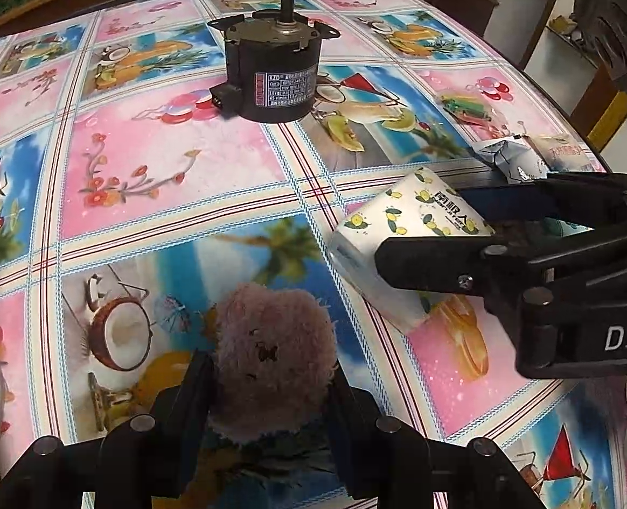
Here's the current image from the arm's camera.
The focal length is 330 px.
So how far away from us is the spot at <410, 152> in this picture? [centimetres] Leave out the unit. 20.3
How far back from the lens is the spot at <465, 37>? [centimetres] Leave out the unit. 32.5
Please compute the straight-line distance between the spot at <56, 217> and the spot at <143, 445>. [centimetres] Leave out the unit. 14.7
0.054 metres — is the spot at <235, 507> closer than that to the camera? No
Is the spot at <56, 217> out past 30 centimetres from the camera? No
